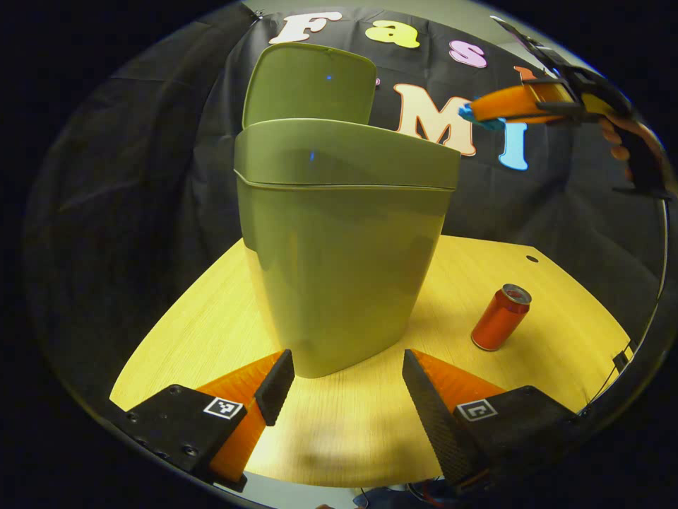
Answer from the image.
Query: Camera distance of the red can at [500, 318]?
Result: 9.1 in
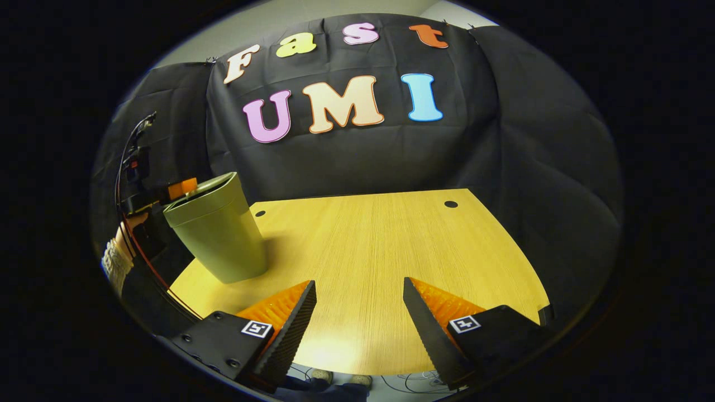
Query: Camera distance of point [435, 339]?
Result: 2.8 in
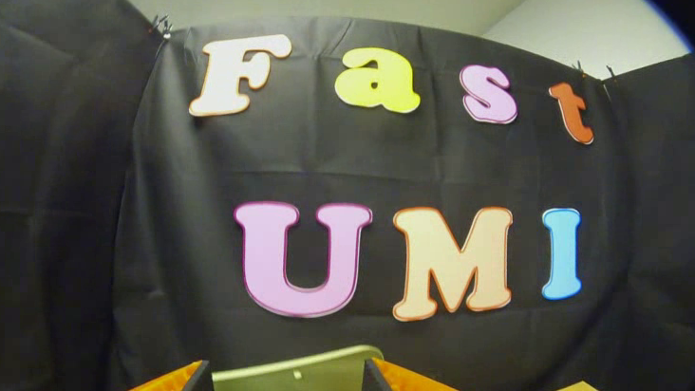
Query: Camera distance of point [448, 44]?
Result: 30.2 in
